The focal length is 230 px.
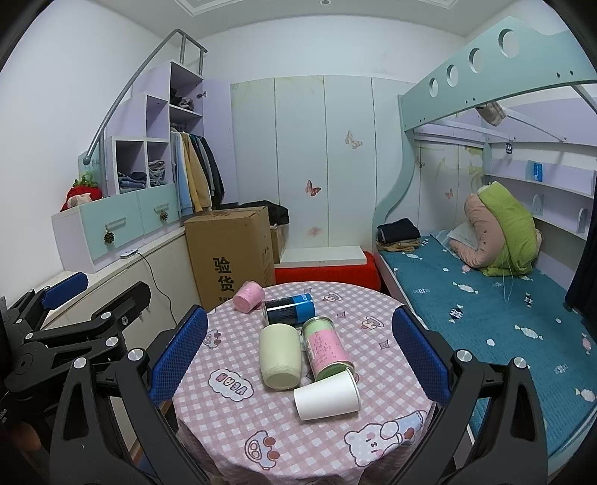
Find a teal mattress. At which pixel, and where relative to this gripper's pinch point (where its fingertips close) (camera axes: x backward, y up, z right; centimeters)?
(485,310), offset (-66.9, -28.7, 89.7)

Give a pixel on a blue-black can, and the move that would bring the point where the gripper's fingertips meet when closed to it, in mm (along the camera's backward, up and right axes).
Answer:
[289, 309], offset (-360, -108, -20)

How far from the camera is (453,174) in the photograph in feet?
5.345

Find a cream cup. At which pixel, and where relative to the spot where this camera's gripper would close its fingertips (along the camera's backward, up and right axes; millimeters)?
(281,356), offset (-206, -145, -29)

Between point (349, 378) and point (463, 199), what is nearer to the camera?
point (349, 378)

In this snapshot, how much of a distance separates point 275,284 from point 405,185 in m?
1.289

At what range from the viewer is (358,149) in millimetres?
1686

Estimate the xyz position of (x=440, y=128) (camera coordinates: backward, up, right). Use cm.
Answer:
(-148.4, 96.2, 119.3)

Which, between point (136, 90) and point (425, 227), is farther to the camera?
point (425, 227)

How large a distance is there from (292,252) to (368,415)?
1.626 metres

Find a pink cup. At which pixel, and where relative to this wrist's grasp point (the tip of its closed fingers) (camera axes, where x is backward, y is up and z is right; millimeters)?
(249, 296), offset (-439, -99, -126)

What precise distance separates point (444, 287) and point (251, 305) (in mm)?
1048

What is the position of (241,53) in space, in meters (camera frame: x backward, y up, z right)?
(-1.474, 1.675, -0.499)

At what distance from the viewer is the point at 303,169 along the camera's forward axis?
177.1cm

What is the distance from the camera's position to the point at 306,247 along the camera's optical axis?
77.15 inches

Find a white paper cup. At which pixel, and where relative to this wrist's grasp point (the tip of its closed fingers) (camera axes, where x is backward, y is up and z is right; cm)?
(327, 396), offset (-13.5, -17.4, 3.8)

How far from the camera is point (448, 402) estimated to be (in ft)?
0.152

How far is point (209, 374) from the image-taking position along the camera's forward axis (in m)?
0.365

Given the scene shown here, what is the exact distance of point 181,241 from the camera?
4.038 feet

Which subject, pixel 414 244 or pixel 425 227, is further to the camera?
pixel 425 227

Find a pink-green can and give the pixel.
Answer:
[327,349]

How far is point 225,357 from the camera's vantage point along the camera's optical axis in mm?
417

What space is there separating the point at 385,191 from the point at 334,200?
436mm
